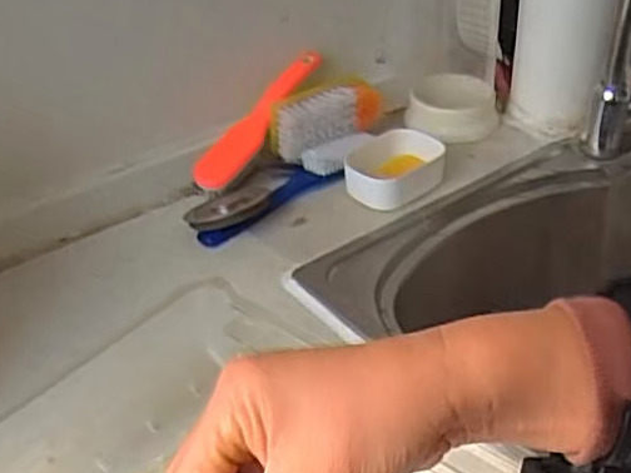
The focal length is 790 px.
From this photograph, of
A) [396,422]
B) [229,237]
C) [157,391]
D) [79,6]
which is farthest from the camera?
[229,237]

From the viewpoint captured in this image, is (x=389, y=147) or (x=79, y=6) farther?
(x=389, y=147)

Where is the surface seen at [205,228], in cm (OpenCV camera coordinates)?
(-9.9, -0.8, 73.9)

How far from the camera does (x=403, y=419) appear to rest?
0.29m

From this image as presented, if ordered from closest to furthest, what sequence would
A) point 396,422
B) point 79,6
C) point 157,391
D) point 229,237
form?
1. point 396,422
2. point 157,391
3. point 79,6
4. point 229,237

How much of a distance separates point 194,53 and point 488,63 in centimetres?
35.9

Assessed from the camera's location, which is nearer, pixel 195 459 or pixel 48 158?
pixel 195 459

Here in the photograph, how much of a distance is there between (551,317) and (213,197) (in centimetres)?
51.1

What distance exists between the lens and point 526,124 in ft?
2.91

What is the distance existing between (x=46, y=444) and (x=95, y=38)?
33.3 cm

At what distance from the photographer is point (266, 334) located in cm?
58.7

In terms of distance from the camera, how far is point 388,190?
2.503 feet

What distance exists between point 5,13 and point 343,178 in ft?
1.11

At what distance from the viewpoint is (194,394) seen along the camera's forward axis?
0.59 metres

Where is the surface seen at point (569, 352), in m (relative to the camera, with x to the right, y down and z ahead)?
(0.099, 0.045, 0.307)

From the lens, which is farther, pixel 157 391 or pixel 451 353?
pixel 157 391

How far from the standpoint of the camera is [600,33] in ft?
2.74

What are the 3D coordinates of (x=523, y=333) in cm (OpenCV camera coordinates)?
(8.3, 3.8, 31.1)

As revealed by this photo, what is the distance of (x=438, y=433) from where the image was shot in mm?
293

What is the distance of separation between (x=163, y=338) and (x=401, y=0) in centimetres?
47.0

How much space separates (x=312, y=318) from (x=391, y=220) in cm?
15.0

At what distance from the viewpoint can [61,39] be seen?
67.8cm

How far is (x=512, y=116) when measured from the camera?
0.90 metres
